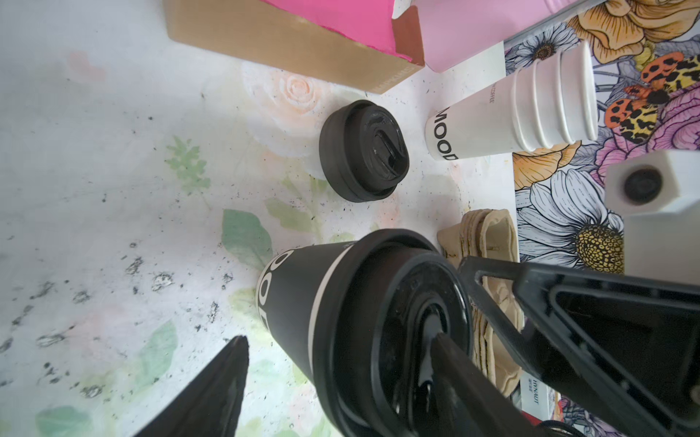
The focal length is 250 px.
The Euclidean distance from the gripper fingertips to the black lid @ (381,299) is 1 inch.
